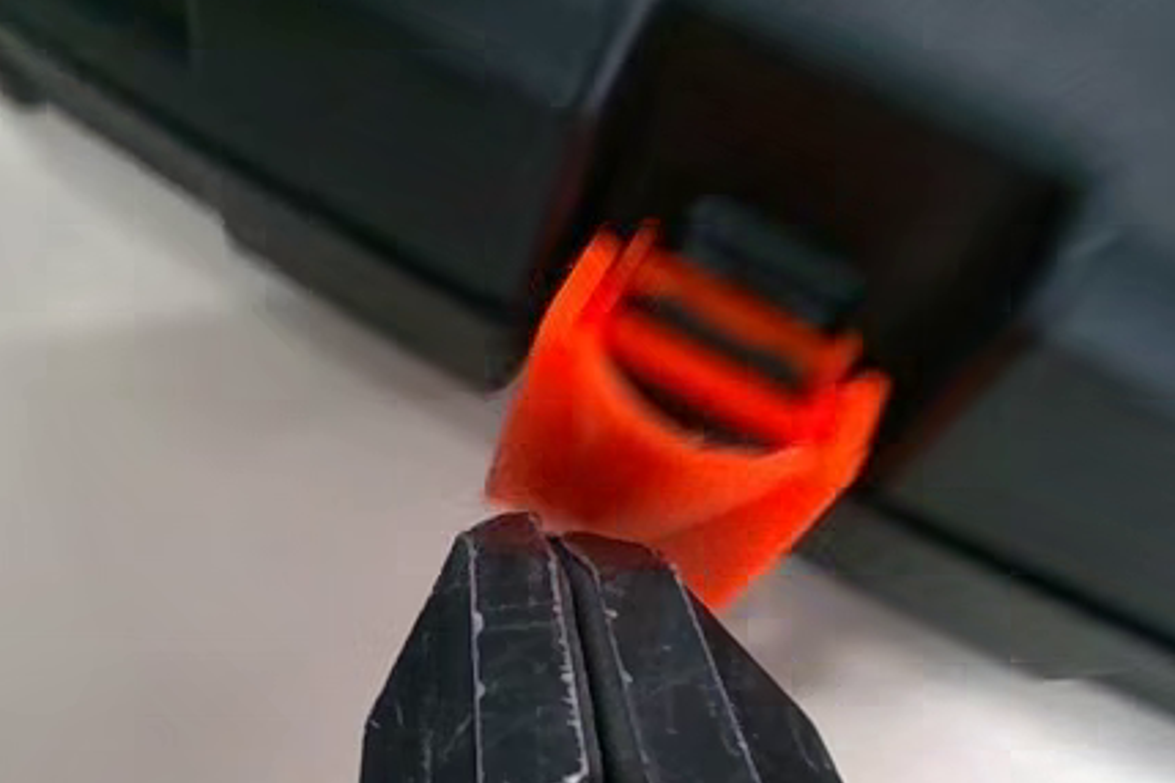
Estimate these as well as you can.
Query: What gripper opening do I need for the small orange latch (cm)?
Result: 3.0
